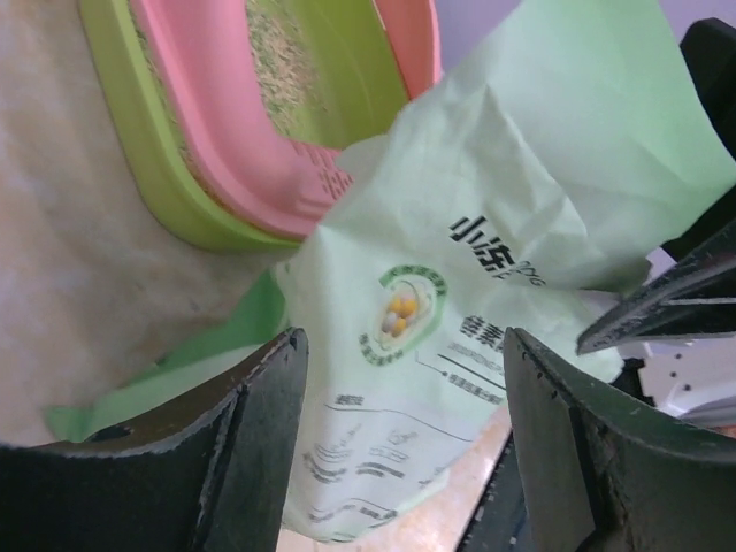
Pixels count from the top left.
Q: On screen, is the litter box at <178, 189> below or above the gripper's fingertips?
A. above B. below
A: A. above
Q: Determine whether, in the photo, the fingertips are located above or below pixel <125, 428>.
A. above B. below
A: A. above
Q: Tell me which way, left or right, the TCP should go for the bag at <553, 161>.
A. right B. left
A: A. right
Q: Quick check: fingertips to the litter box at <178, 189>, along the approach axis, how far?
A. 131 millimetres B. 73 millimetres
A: A. 131 millimetres
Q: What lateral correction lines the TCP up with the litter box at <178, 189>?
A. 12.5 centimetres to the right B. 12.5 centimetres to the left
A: B. 12.5 centimetres to the left
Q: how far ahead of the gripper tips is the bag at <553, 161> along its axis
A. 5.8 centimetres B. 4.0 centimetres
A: A. 5.8 centimetres
